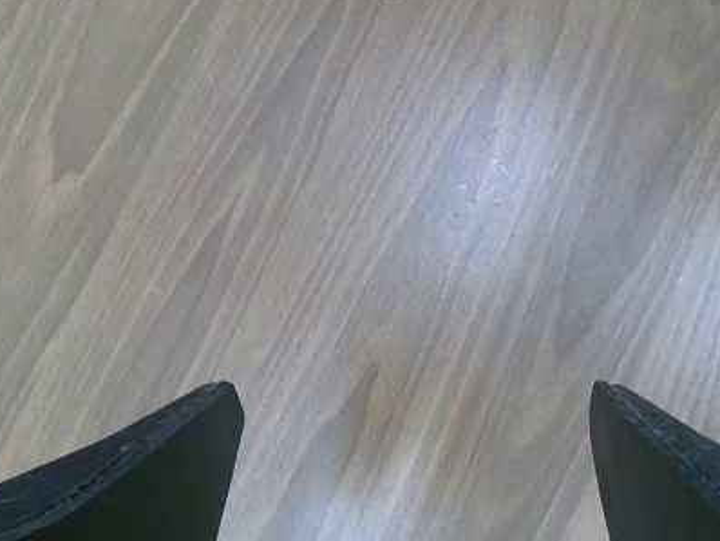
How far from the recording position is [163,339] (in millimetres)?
288

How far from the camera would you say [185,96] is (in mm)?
303

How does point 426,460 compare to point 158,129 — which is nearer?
point 426,460

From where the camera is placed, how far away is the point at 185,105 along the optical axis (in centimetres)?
30.2

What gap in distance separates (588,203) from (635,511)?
18.5cm

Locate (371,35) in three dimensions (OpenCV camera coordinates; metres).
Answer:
(0.006, -0.096, 0.297)

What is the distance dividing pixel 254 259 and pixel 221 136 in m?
0.05

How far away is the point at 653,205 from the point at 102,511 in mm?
240

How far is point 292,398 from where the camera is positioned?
278 mm

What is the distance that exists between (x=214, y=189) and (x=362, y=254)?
66 mm

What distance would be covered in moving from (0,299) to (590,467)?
0.797 feet

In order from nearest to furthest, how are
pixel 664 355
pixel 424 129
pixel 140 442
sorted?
pixel 140 442, pixel 664 355, pixel 424 129

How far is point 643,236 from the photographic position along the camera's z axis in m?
0.27

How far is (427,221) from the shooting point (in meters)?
0.28

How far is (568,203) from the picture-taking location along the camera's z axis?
0.28 metres

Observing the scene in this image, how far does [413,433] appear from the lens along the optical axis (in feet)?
0.89

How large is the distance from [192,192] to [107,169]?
3.7 centimetres

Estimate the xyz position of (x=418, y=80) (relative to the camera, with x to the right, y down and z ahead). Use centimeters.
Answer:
(2.4, -7.7, 29.1)

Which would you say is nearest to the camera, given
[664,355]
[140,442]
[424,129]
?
[140,442]

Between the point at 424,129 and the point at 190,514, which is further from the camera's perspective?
the point at 424,129

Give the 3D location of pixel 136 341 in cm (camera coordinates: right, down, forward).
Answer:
(-8.8, 2.8, 29.0)

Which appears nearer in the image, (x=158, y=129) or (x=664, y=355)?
(x=664, y=355)

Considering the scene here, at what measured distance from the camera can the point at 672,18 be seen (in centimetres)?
28.2
